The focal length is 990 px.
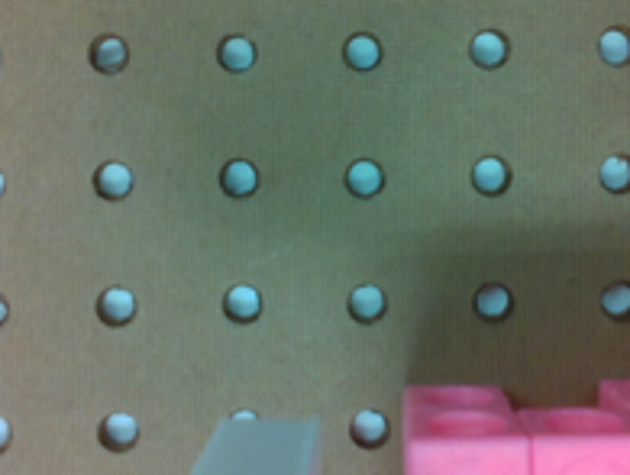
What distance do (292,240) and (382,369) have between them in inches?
1.24

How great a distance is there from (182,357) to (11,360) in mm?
34

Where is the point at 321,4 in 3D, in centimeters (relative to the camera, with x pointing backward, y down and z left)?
(-19.5, -4.6, -0.1)

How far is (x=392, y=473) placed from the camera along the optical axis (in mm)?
201

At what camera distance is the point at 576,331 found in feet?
0.643

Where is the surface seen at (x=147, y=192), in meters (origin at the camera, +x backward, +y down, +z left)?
(-0.199, -0.009, 0.033)

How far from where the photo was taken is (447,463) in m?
0.160

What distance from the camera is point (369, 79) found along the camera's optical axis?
0.640ft

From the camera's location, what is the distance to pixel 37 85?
0.654ft

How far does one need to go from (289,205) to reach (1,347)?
2.52 inches

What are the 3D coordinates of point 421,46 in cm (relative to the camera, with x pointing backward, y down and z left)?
(-19.4, -3.8, -2.1)

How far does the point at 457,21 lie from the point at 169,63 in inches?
2.27

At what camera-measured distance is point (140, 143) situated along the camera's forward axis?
0.652 ft

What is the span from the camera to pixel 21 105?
0.656 feet

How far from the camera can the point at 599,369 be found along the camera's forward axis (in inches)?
7.73

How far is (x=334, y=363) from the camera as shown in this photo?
7.86 inches

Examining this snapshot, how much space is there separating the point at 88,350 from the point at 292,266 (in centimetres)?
4.4

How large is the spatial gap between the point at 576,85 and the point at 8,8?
11.3cm
